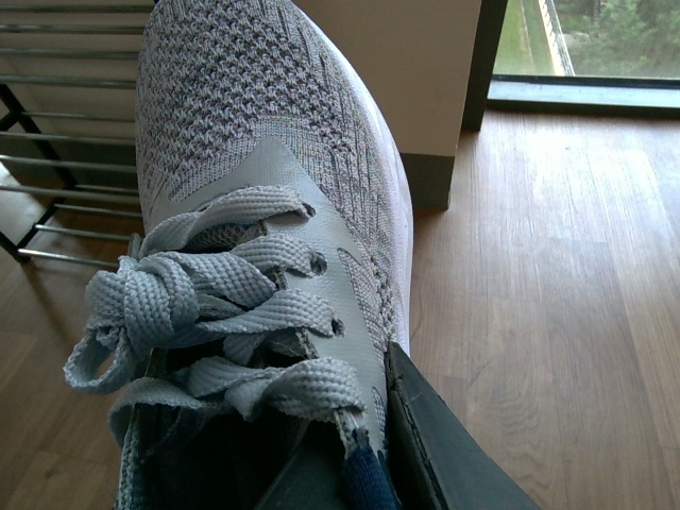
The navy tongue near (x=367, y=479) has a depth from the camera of 59 millimetres.
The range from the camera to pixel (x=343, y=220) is 100 millimetres.
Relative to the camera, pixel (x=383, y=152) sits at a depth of 127 millimetres.
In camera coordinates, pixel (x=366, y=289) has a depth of 89 millimetres.
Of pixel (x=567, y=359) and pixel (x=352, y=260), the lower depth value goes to pixel (x=352, y=260).
